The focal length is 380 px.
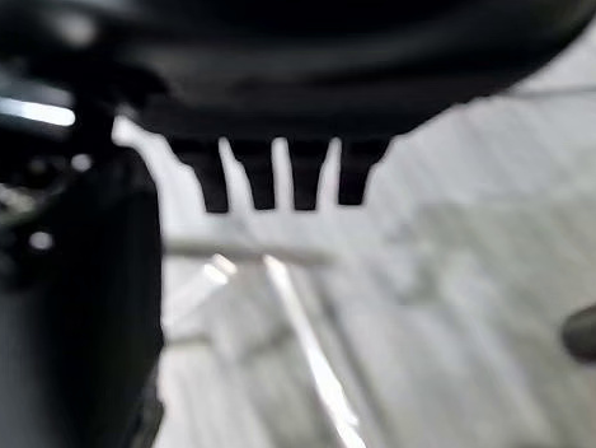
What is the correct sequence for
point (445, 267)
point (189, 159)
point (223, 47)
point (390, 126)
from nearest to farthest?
point (223, 47) → point (390, 126) → point (189, 159) → point (445, 267)

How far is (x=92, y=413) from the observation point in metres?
0.064

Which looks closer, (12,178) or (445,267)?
(12,178)

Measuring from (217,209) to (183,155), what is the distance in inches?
1.85

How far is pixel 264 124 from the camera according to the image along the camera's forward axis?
7.5 centimetres

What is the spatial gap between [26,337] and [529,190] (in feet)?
2.115

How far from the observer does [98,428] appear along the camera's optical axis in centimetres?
6.6

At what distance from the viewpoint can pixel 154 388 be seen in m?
0.084

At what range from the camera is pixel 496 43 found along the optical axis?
0.180 feet

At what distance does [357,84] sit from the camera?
60mm

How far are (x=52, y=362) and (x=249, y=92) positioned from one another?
0.164 feet

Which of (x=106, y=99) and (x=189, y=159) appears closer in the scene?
(x=106, y=99)

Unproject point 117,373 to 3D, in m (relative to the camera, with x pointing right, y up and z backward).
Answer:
(-0.031, -0.026, -0.068)

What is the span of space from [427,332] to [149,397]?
55.4 cm

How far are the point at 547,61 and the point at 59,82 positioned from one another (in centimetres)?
7.6

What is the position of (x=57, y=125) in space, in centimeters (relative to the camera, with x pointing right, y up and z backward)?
(-3.5, 1.4, -5.6)

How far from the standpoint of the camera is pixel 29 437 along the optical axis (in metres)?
0.060

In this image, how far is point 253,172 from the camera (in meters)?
0.140

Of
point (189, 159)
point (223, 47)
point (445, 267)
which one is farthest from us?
point (445, 267)

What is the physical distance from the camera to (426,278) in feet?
1.932

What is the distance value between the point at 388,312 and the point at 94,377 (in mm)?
574

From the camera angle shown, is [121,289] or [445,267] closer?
[121,289]

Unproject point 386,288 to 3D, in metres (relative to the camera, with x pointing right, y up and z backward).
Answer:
(0.141, -0.101, -0.605)
